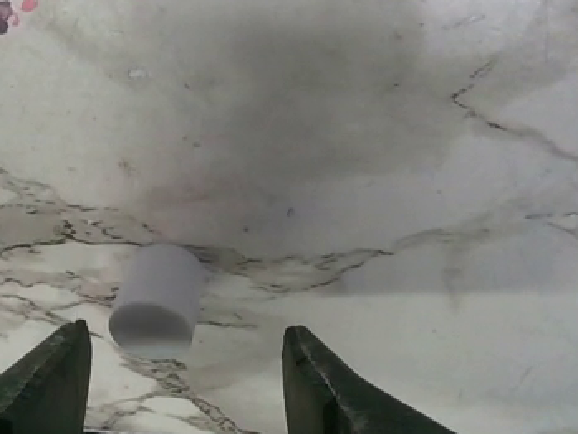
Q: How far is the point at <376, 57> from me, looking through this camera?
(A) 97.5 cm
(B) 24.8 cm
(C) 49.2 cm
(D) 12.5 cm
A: D
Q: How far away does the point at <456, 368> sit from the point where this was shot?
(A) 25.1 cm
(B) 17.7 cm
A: B
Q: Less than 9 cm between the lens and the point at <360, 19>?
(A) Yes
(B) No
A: B
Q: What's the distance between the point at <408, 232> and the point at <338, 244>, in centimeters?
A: 1.6 cm
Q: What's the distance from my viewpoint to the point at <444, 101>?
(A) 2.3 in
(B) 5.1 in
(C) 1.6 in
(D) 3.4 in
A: B
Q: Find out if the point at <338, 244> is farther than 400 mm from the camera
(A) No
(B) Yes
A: A
